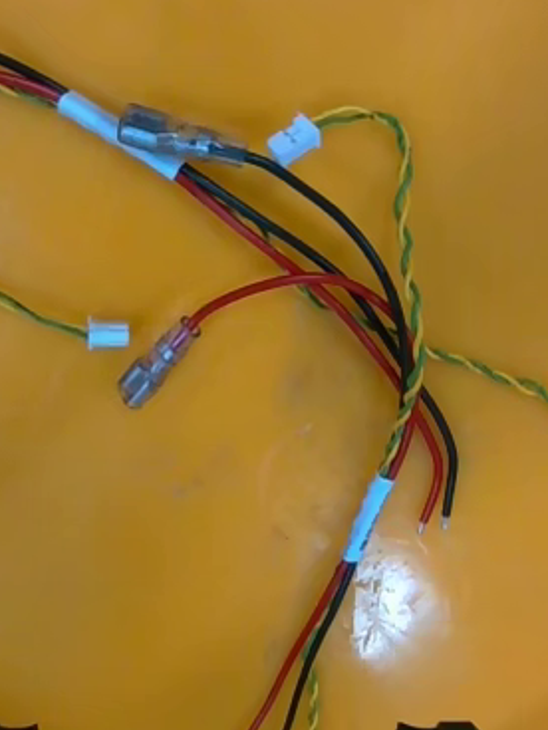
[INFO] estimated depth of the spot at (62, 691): 20cm
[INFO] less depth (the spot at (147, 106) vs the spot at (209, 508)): the spot at (147, 106)
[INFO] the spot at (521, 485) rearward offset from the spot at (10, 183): 4cm
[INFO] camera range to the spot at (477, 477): 18cm
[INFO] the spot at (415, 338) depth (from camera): 16cm
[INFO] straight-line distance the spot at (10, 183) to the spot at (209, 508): 8cm
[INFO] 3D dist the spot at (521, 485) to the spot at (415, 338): 5cm
